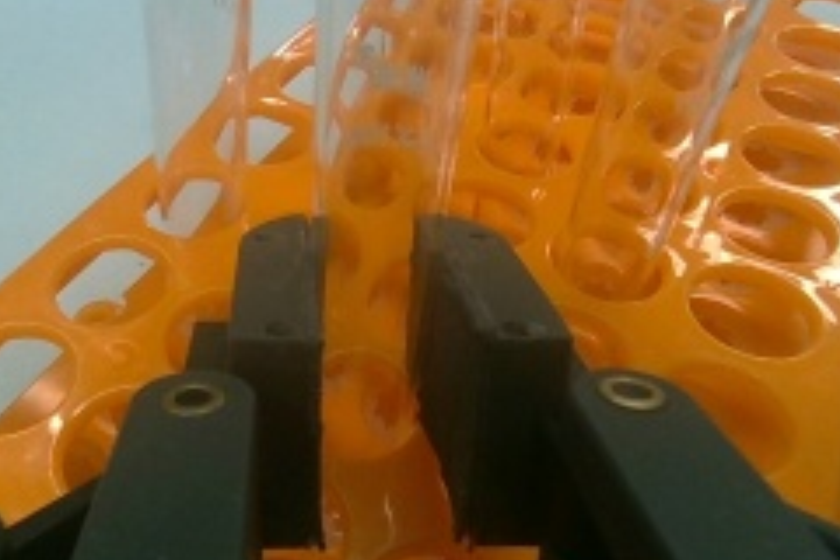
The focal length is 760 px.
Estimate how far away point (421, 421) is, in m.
0.091
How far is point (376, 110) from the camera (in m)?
0.074
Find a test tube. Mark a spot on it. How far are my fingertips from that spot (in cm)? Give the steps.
Where the fingertips would meet: pixel (370, 334), depth: about 11.2 cm
Test tube: pixel (190, 64), depth: about 10.9 cm
Forward = object depth - fingertip depth = 10.9 - 11.2 = -0.3 cm
Right of the fingertips: about -2.6 cm
Down from the fingertips: about -3.9 cm
Straight-line distance = sqrt(forward^2 + right^2 + down^2) = sqrt((-0.3)^2 + (-2.6)^2 + (-3.9)^2) = 4.7 cm
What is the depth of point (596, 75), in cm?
16.1
